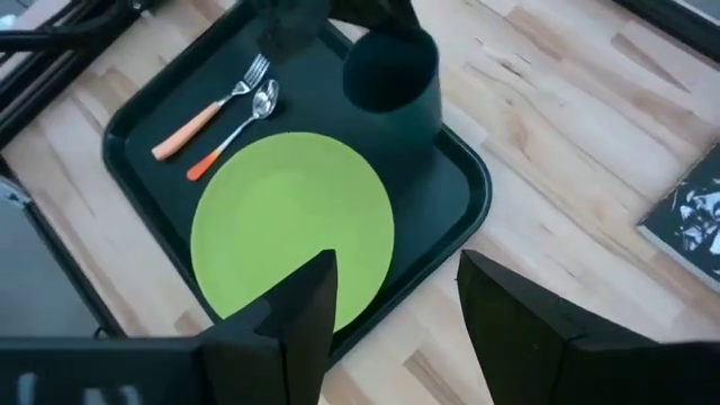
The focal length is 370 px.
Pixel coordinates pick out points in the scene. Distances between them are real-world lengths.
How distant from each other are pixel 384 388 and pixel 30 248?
0.52 m

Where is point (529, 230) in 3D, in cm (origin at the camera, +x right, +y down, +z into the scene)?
(18.2, 2.8, 40.4)

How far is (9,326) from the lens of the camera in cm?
48.5

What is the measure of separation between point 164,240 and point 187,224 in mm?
33

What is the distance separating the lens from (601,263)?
383 millimetres

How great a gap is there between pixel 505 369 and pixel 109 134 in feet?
1.90

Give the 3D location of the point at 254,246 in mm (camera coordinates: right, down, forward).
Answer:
(-136, 52, 448)

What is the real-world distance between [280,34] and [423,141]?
23.5cm

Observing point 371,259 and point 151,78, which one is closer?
point 371,259

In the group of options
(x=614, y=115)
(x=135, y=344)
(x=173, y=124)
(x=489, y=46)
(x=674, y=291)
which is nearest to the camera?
(x=135, y=344)

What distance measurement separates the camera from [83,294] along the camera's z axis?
0.48m

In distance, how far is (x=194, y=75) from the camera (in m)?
0.52

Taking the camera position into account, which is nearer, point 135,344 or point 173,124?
point 135,344

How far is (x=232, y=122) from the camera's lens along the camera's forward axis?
494 millimetres

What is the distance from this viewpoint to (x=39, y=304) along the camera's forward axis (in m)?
0.49

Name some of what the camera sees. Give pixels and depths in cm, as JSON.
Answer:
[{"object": "tray", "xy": [467, 185], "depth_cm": 42.4}]

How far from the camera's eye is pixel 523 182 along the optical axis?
16.36 inches

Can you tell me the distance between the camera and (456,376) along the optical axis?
38.5 centimetres
